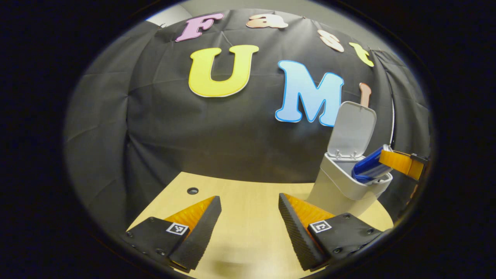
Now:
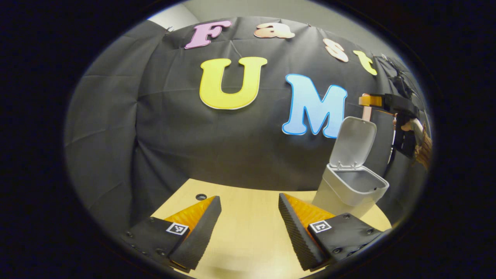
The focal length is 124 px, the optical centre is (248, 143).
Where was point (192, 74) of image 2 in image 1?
[182, 65]
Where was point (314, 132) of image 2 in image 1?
[310, 120]
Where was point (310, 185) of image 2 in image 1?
[308, 177]
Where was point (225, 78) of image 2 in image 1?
[215, 67]
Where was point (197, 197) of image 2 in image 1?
[189, 190]
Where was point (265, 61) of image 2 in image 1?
[256, 48]
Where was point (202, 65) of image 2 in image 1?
[192, 55]
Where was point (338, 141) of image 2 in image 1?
[335, 129]
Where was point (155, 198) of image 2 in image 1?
[148, 193]
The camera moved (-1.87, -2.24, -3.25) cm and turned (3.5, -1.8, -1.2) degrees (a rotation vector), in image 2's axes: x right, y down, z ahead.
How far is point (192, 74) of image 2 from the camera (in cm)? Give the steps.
In image 1: (182, 65)
Lens distortion: too large to triangulate
Estimated depth ≈ 53.0 cm
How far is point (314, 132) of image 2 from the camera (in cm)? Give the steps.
In image 1: (310, 120)
Lens distortion: too large to triangulate
Estimated depth ≈ 53.6 cm
